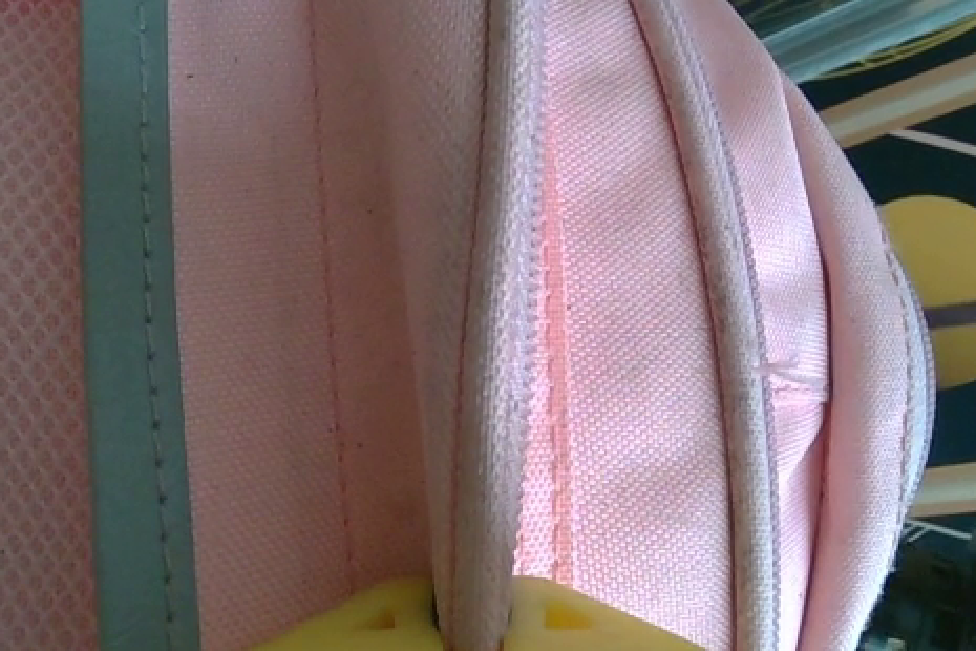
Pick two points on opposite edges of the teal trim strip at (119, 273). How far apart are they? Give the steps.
True size ≈ 1.1 cm
Edges: (84, 275), (172, 271)
Apparent size = √((172 − 84)² + (275 − 271)²) = 88 px
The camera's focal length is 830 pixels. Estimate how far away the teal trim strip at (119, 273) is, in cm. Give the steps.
Depth = focal length × true size / apparent size = 830 × 1.1 / 88 = 10.4 cm
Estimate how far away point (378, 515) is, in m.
0.107
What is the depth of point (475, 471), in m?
0.084
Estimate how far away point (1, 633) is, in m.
0.098
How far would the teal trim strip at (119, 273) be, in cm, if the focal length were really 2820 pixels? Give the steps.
Depth = focal length × true size / apparent size = 2820 × 1.1 / 88 = 35.3 cm
